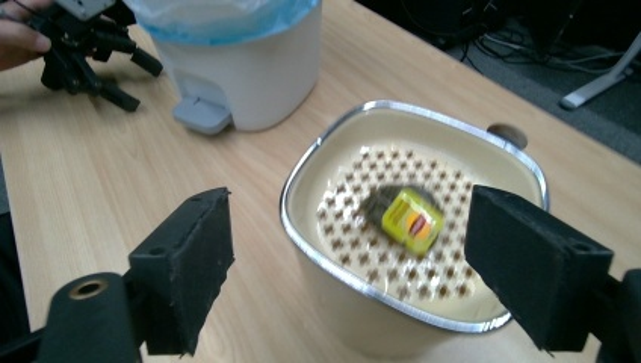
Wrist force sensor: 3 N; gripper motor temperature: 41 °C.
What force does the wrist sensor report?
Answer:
The wrist sensor reports a force of 3 N.
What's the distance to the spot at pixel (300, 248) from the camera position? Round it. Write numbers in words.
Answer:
seventeen centimetres
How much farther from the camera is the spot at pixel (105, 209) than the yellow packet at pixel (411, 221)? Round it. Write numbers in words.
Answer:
fourteen centimetres
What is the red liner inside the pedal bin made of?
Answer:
The liner in the pedal bin is blue rather than red, and it appears to be a thin plastic bag.
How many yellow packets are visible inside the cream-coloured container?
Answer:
There is one yellow packet inside the container.
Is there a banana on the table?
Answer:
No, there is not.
